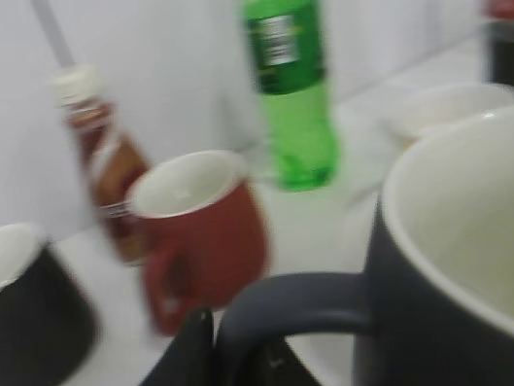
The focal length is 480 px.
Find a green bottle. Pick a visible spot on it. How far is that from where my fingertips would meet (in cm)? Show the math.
Where the fingertips would meet: pixel (227, 358), depth ~ 12.0 cm
Green bottle: pixel (282, 26), depth ~ 33.9 cm
Forward = object depth - fingertip depth = 33.9 - 12.0 = 21.9 cm
Right of the fingertips ~ 4.4 cm
Down from the fingertips ~ -17.0 cm
Distance = sqrt(forward**2 + right**2 + down**2) = sqrt(21.9**2 + 4.4**2 + (-17.0)**2) = 28.1 cm
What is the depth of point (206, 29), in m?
0.449
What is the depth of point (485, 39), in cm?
33.3
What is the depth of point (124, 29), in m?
0.418
